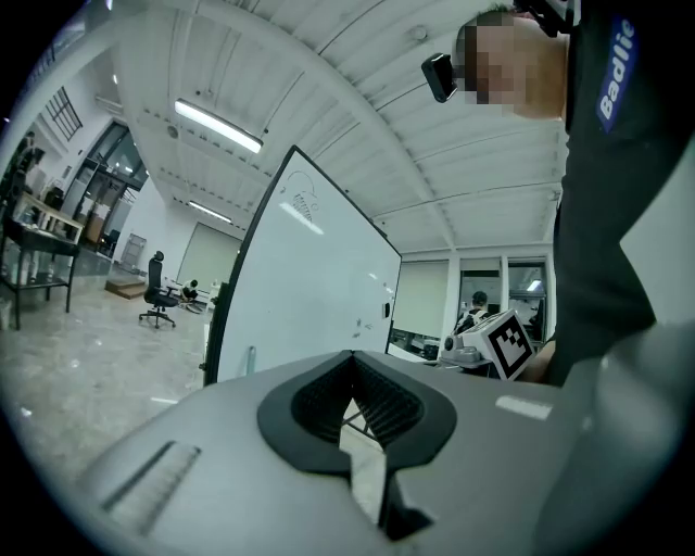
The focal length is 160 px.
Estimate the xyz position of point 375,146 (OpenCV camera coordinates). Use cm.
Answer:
(27.6, -140.1, 153.2)

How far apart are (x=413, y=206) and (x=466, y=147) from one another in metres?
1.033

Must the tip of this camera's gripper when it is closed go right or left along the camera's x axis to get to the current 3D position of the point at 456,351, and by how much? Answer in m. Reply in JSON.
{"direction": "right", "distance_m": 0.120}

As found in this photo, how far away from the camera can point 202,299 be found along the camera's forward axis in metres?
3.966

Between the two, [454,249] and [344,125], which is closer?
[344,125]

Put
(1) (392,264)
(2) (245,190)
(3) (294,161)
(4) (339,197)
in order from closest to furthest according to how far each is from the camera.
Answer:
(3) (294,161), (4) (339,197), (1) (392,264), (2) (245,190)

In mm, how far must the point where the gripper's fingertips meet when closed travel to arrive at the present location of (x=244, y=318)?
473

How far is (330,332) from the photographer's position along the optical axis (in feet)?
2.431

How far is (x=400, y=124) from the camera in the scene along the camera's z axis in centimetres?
121.0

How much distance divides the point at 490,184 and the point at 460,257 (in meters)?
1.710

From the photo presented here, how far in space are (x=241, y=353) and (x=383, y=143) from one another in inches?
71.97

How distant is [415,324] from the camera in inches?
132.97

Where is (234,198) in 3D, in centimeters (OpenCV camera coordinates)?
(-265.9, -171.8, 310.6)

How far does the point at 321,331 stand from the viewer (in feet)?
2.277

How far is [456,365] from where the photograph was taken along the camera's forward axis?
0.151 meters

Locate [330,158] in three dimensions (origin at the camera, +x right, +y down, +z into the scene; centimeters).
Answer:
(-24.4, -144.8, 180.7)

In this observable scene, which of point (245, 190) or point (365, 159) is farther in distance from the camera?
point (245, 190)

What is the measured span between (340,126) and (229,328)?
1.953m

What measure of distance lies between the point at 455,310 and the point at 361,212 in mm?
2818

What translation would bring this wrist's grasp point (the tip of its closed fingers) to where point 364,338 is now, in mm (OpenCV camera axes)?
(81, 355, 868)

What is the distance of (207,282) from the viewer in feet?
13.362

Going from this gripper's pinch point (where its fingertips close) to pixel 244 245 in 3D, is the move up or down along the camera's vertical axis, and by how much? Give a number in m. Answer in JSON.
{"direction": "up", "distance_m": 0.134}

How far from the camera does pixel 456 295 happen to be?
9.105 feet

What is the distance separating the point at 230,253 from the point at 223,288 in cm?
532.8

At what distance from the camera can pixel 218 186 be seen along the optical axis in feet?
8.769

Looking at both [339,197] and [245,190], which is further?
[245,190]

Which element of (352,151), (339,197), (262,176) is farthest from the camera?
(262,176)
